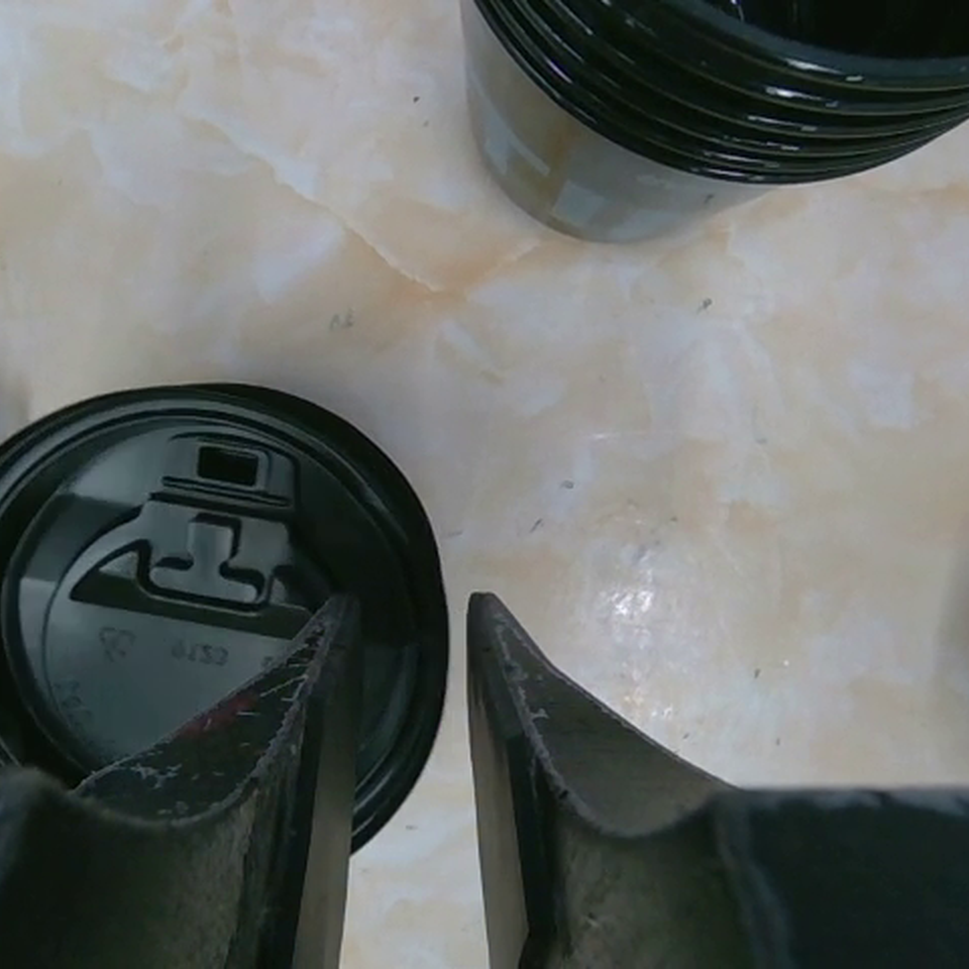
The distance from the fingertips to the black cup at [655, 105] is 8.6 centimetres.
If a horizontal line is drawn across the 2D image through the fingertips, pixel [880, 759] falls below it.
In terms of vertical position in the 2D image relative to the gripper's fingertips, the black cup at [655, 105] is further up.
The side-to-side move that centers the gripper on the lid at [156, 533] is 4.7 centimetres left.
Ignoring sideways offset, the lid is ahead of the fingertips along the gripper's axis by 1.6 centimetres.
